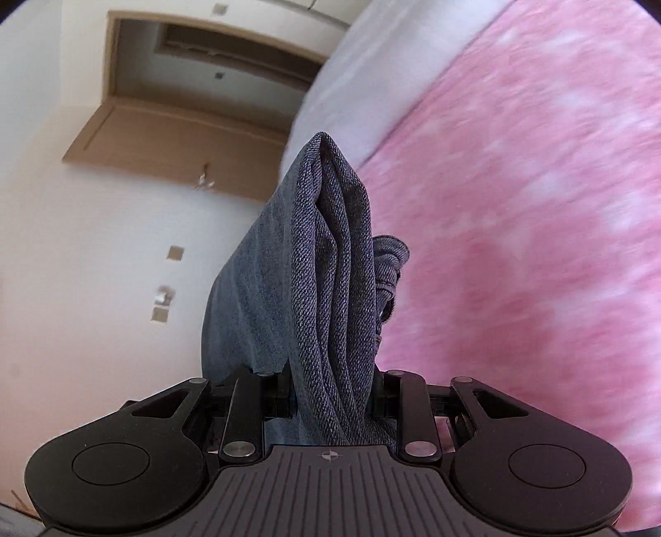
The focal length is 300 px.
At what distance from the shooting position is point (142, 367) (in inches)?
54.47

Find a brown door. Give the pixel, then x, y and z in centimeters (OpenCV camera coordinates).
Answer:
[174, 136], at (-109.8, -105.9, 183.2)

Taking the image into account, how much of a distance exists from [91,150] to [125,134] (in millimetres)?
289

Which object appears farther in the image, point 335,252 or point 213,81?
point 213,81

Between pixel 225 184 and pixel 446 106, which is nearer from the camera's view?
pixel 446 106

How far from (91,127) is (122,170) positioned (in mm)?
562

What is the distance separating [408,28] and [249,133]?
6.410ft

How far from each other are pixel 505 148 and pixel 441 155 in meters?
0.148

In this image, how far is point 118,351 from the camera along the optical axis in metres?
1.335

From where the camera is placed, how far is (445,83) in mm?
489

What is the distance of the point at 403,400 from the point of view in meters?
0.078

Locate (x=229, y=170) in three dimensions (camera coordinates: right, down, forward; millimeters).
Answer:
(-673, -785, 1955)

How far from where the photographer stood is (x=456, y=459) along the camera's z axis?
0.050 meters

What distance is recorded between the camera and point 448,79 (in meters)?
0.479

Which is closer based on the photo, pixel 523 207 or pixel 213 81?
pixel 523 207

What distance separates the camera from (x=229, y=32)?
1235mm

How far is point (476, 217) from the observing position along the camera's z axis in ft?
1.360

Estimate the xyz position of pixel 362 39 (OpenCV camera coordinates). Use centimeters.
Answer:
(10.3, -66.9, 63.5)
